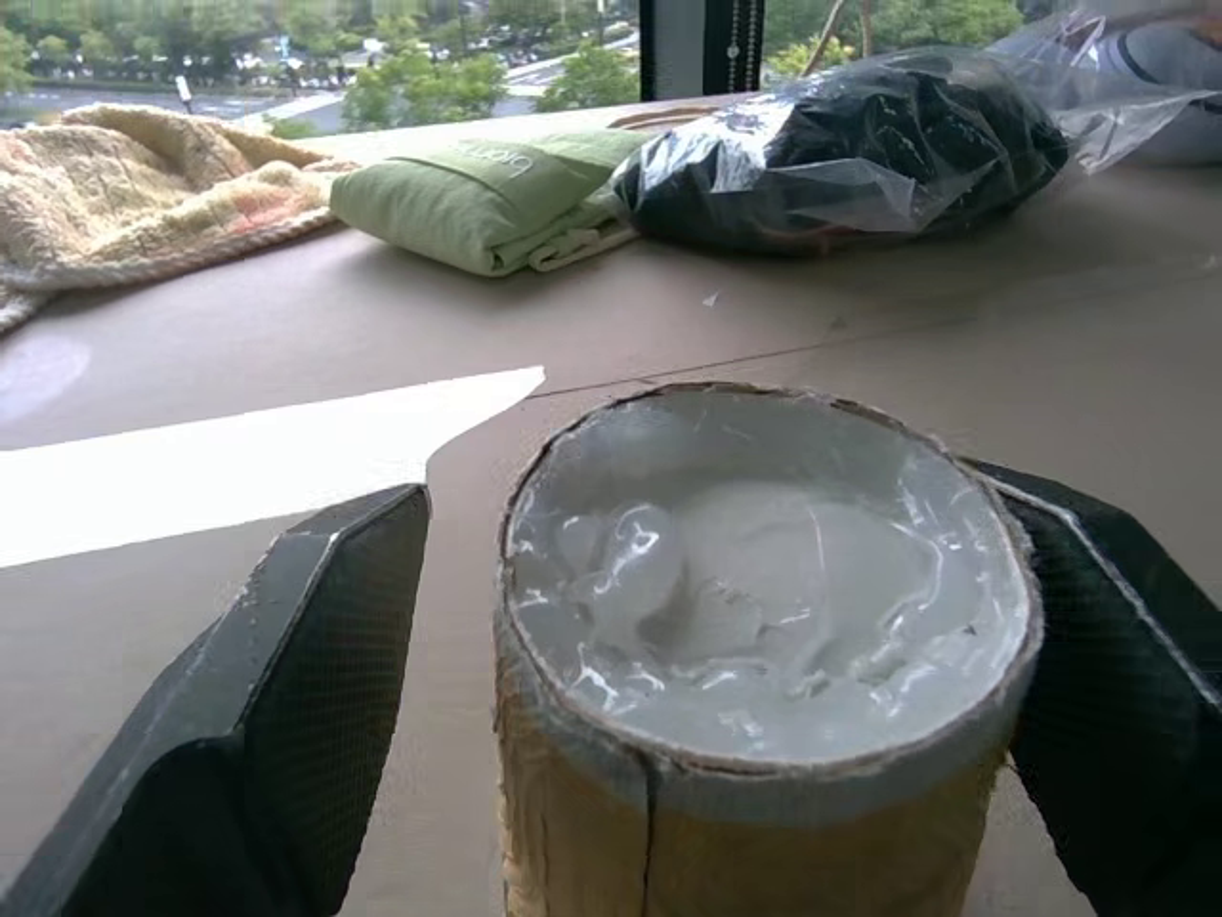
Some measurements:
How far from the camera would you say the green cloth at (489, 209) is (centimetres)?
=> 31.0 centimetres.
